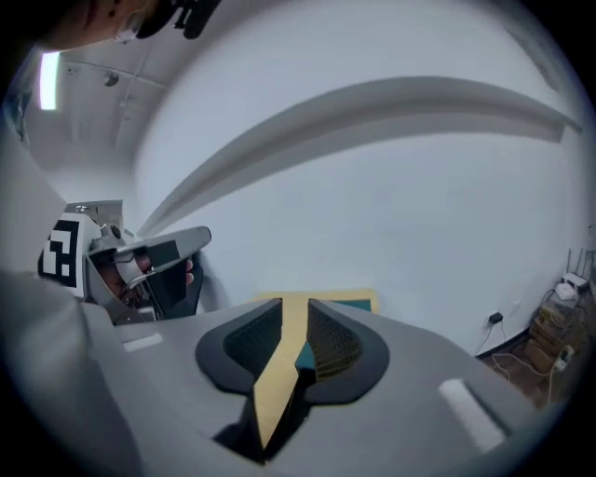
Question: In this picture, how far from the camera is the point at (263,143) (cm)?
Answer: I'd say 62.7 centimeters.

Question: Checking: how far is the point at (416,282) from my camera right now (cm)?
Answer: About 49.7 centimeters from the camera.

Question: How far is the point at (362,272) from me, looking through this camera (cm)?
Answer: 58.3 centimeters.

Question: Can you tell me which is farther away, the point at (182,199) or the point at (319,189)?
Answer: Farther: the point at (182,199)

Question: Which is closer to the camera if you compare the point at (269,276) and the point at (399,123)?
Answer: The point at (399,123) is the nearer one.

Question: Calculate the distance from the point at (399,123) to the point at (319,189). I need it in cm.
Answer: Around 46.0 centimeters, point to point.

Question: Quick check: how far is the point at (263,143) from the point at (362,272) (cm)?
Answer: approx 78.2 centimeters

